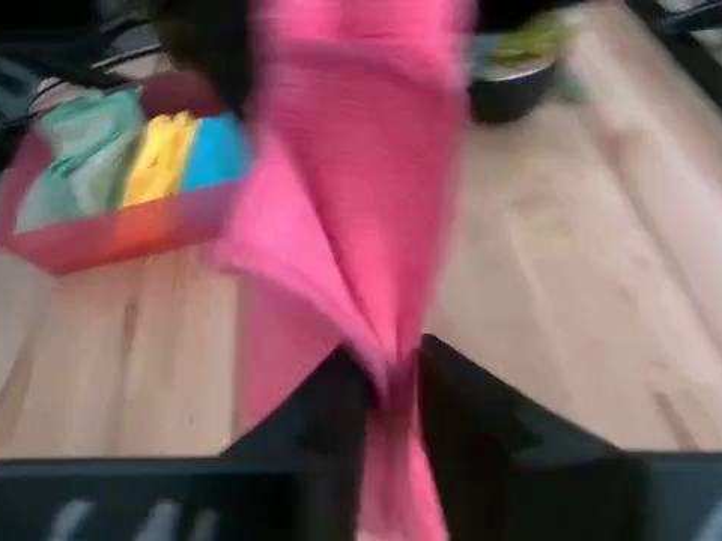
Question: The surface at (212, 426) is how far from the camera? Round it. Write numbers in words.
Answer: Thirty-four centimetres.

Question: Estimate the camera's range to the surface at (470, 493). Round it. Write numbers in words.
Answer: Seven centimetres.

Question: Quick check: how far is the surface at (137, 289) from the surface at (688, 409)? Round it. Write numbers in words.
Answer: Forty-two centimetres.

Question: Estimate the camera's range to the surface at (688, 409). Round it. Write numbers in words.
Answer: Twenty-eight centimetres.

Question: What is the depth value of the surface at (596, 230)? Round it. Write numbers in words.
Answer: Thirty-six centimetres.

